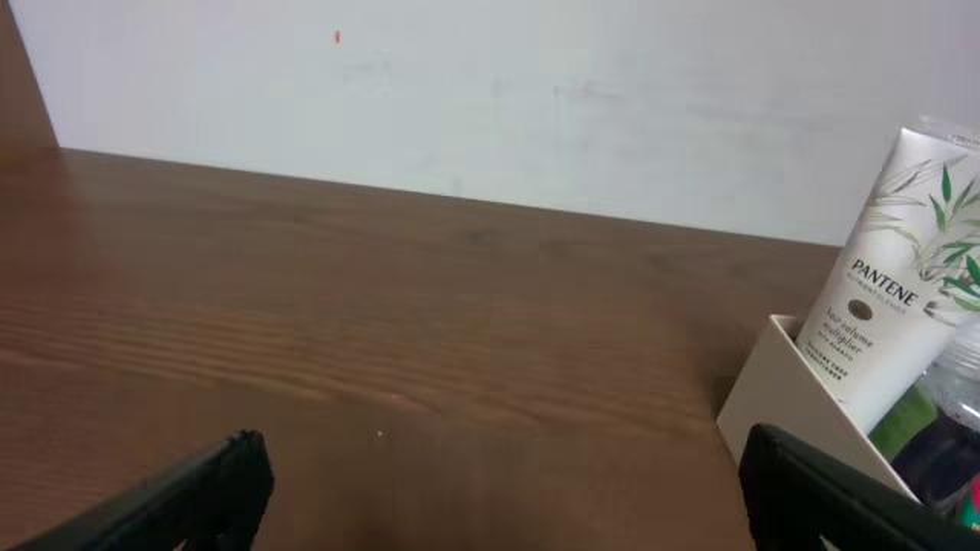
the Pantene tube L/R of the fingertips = right
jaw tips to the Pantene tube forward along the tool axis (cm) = 12.4
